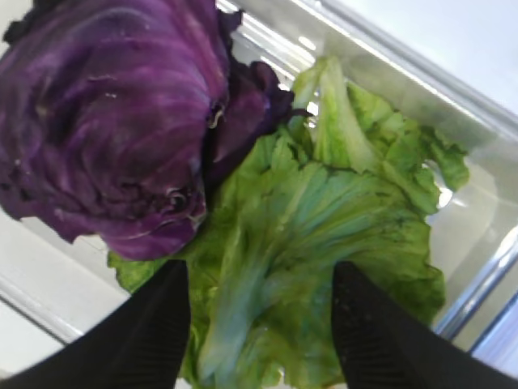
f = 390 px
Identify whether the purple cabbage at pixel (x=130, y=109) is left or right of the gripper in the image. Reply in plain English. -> Horizontally, the purple cabbage at pixel (x=130, y=109) is offset from the gripper to the left.
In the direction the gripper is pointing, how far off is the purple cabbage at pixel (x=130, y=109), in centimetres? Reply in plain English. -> The approach depth from the fingertips to the purple cabbage at pixel (x=130, y=109) is about 3.5 centimetres.
